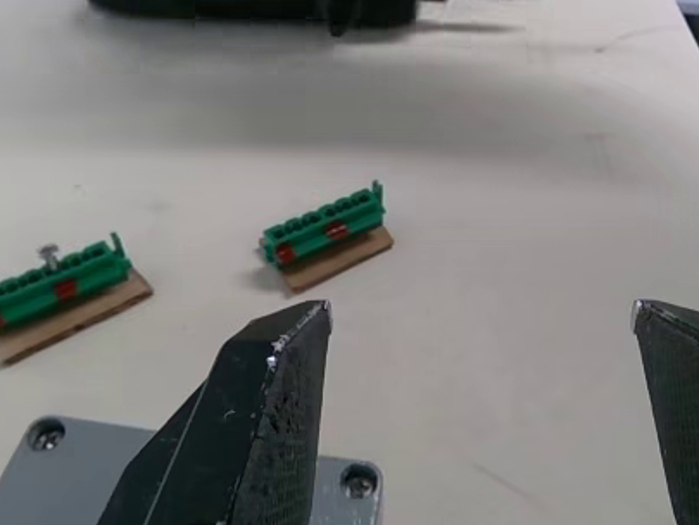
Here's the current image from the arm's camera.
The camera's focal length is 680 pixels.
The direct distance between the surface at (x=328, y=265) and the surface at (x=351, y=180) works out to 4.8 centimetres.
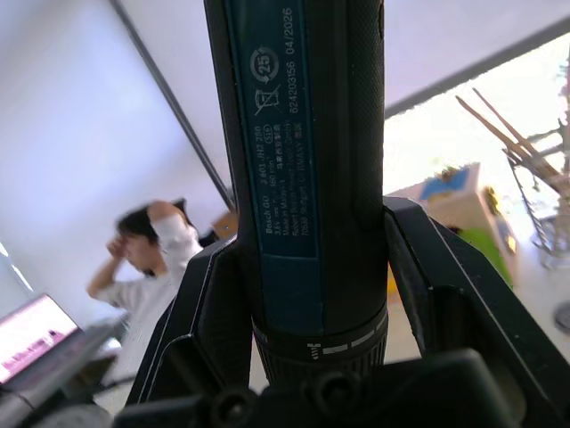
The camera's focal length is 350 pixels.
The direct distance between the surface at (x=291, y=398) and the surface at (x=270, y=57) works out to 6.2 centimetres.
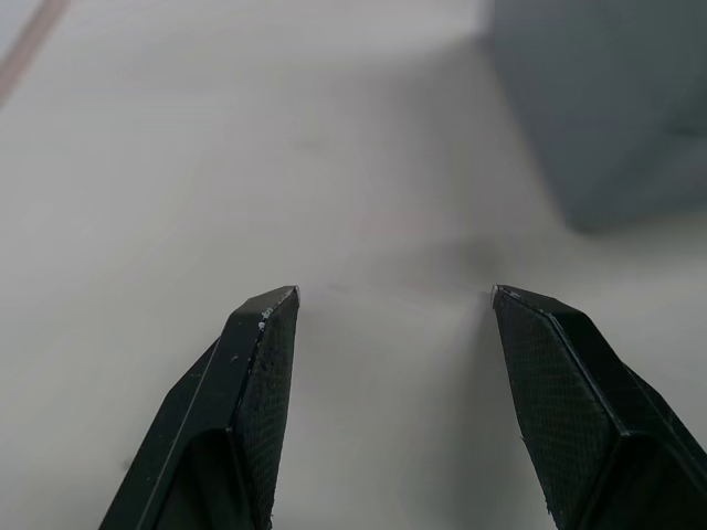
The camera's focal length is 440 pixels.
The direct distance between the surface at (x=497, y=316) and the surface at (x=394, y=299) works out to 2.4 centimetres.
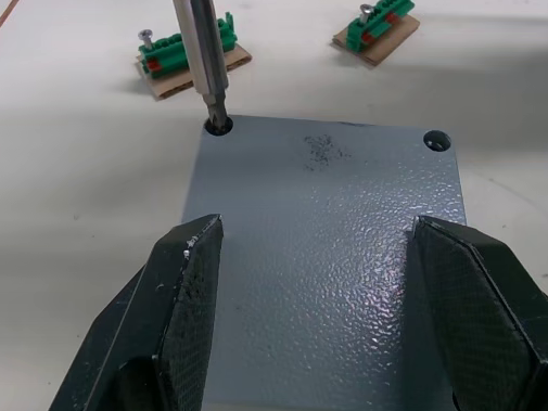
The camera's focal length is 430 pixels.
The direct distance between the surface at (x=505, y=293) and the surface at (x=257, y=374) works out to 4.7 centimetres.
